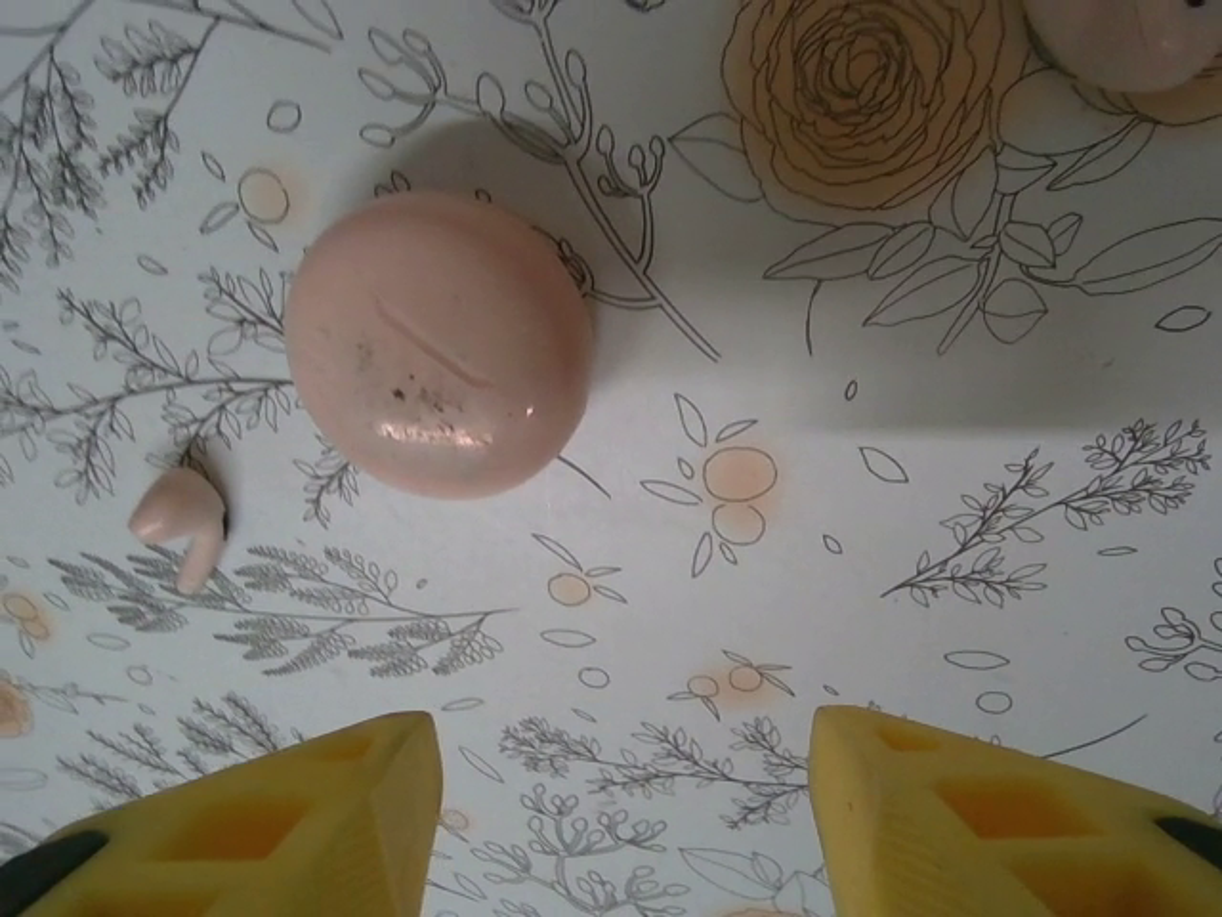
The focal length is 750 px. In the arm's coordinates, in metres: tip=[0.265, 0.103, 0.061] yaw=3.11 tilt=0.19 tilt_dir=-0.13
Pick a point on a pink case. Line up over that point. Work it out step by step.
Pink case: at (442, 344)
Where the gripper would land: (672, 536)
Offset right in the picture ≈ -0.031 m
Offset up in the picture ≈ 0.042 m
Picture right, in the arm's axes = (cos(yaw), sin(yaw)) = (cos(3.11), sin(3.11)) = (-1.000, 0.032)
Picture up, in the arm's axes = (-sin(yaw), cos(yaw)) = (-0.032, -1.000)
Move = offset right × picture right + offset up × picture up = -0.031 × (-1.000, 0.032) + 0.042 × (-0.032, -1.000) = (0.030, -0.043) m
New position = tip + move = (0.265, 0.103) + (0.030, -0.043) = (0.295, 0.060) m
Length of the move = √(0.030² + (-0.043)²) = 0.052 m
Lined up already (within 0.02 m)? 0.052 ≥ 0.02, so no
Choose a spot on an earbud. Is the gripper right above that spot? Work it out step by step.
Earbud: at (182, 526)
Where the gripper would land: (672, 536)
Offset right in the picture ≈ -0.096 m
Offset up in the picture ≈ 0.000 m
Picture right, in the arm's axes = (cos(yaw), sin(yaw)) = (cos(3.11), sin(3.11)) = (-1.000, 0.032)
Picture up, in the arm's axes = (-sin(yaw), cos(yaw)) = (-0.032, -1.000)
Move = offset right × picture right + offset up × picture up = -0.096 × (-1.000, 0.032) + 0.000 × (-0.032, -1.000) = (0.096, -0.003) m
New position = tip + move = (0.265, 0.103) + (0.096, -0.003) = (0.361, 0.100) m
Length of the move = √(0.096² + (-0.003)²) = 0.096 m
Lined up (within 0.02 m)? 0.096 ≥ 0.02, so no
